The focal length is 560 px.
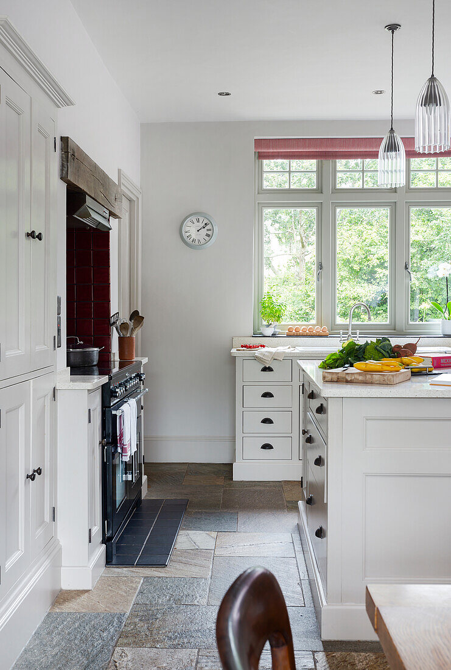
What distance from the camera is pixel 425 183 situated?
5.05 m

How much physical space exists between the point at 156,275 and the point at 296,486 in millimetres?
2139

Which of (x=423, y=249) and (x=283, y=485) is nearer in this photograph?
(x=283, y=485)

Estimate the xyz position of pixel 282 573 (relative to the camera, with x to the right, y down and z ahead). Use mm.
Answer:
(282, 1173, 2742)

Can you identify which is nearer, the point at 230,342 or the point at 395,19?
the point at 395,19

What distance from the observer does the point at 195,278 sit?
4891mm

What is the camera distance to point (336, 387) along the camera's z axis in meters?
2.16

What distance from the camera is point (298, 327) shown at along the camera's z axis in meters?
5.00

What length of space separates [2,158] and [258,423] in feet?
9.77

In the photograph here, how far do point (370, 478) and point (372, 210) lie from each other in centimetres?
347

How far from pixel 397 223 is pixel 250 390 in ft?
6.80

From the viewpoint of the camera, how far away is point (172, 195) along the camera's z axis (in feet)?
16.0

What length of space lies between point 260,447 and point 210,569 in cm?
167

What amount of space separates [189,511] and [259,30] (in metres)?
3.00

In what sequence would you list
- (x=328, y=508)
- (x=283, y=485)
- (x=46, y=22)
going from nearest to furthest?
1. (x=328, y=508)
2. (x=46, y=22)
3. (x=283, y=485)

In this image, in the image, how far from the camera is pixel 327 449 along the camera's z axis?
7.08ft

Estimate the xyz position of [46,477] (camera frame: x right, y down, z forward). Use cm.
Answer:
(-77, 61, 239)

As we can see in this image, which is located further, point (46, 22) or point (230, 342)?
point (230, 342)

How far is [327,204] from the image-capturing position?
16.6 feet

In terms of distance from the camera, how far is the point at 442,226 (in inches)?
199

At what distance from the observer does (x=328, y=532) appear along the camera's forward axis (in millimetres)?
2137

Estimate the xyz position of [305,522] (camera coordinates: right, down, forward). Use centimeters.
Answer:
(43, 102, 304)

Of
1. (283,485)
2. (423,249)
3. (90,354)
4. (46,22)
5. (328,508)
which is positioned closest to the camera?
(328,508)
